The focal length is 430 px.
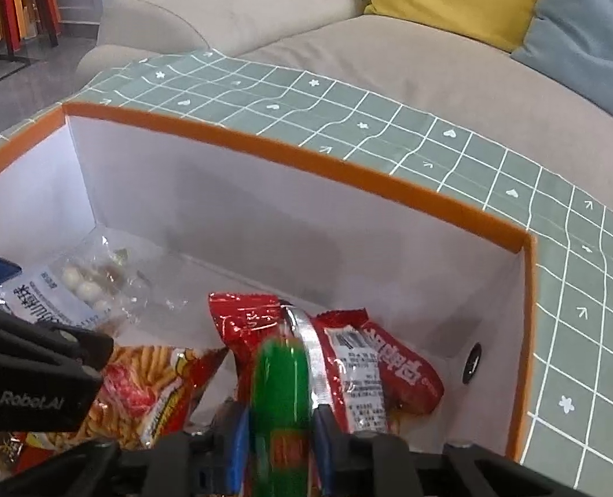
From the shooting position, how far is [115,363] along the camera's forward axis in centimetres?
16.9

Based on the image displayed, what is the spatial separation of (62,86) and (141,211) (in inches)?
65.45

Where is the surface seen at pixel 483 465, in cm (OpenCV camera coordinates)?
(3.7, 4.3, 7.5)

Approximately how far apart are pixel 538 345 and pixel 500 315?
0.405ft

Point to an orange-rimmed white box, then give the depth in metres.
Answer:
[287, 152], 0.214 metres

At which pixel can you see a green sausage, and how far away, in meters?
[281,385], 0.129 meters

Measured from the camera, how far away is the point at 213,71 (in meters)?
0.569

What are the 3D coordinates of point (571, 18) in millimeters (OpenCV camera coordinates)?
(522, -478, 652)

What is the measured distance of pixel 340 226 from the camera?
0.746ft

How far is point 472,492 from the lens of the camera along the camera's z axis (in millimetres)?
63

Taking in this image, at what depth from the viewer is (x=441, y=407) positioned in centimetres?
23.7

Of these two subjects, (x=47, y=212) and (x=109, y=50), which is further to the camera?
(x=109, y=50)

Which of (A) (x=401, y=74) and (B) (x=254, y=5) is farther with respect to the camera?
(B) (x=254, y=5)

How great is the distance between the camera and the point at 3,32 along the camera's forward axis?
1.705 meters

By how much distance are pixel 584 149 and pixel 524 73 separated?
0.818 feet

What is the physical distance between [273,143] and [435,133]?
334 mm

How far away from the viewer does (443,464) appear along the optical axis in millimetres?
81

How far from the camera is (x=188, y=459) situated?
0.078 m

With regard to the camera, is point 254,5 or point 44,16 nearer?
point 254,5
